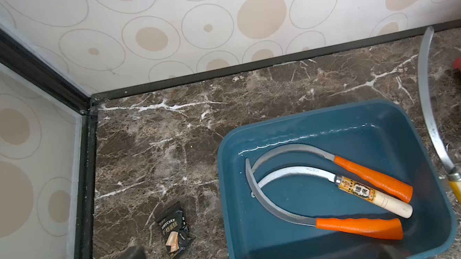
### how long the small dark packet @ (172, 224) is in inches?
Approximately 2.9 inches.

